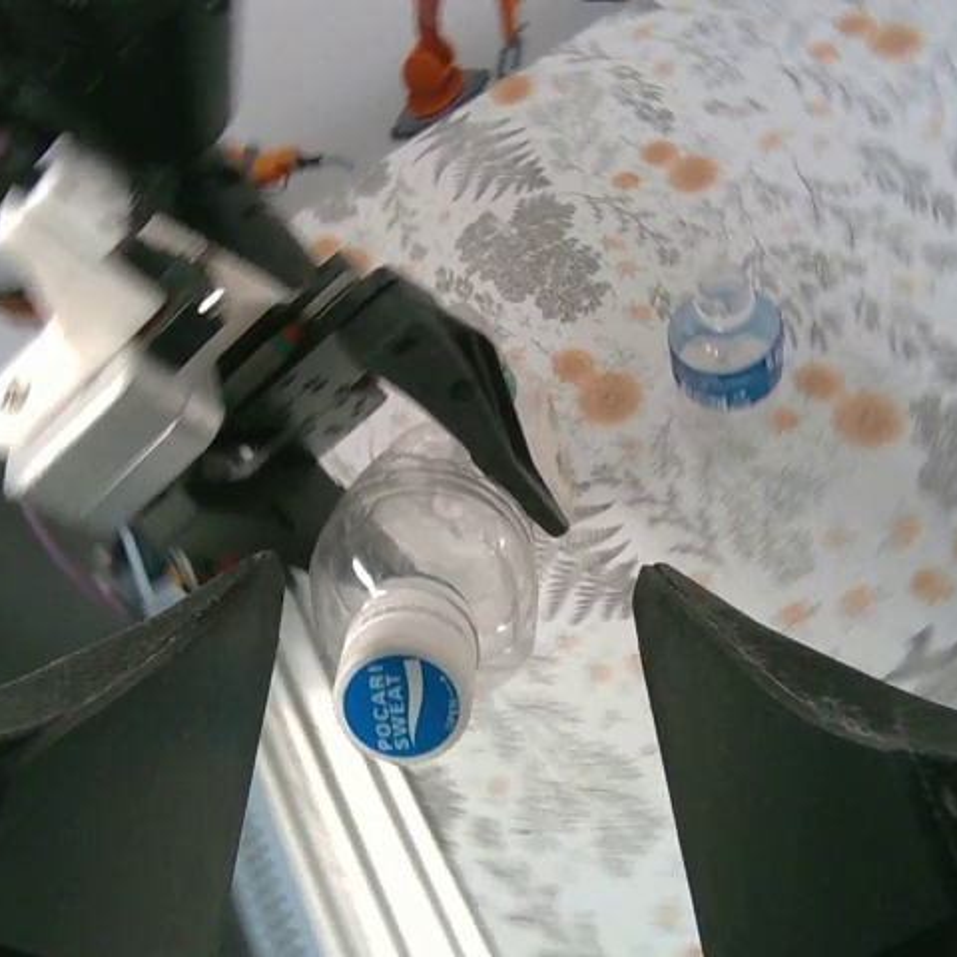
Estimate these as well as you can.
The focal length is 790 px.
If the blue-labelled bottle at (726, 329) rolls and bumps the white bottle cap at (411, 648), does the white bottle cap at (411, 648) get pushed right or left as the camera sees it?
left
Turning the picture a quarter turn counterclockwise, is the white bottle cap at (411, 648) then above or below the blue-labelled bottle at (726, 329)?
below
To drag a selection box from the center of the white bottle cap at (411, 648) to the center of the blue-labelled bottle at (726, 329) in top-origin pixel coordinates, would the y displacement be negative or positive?
negative
In a y-up frame laid over the photo, is the y component of the offset vector from the white bottle cap at (411, 648) toward the blue-labelled bottle at (726, 329) positive or negative?
positive
Does reaching the white bottle cap at (411, 648) with the camera take a longer move than reaching the blue-labelled bottle at (726, 329)?
no
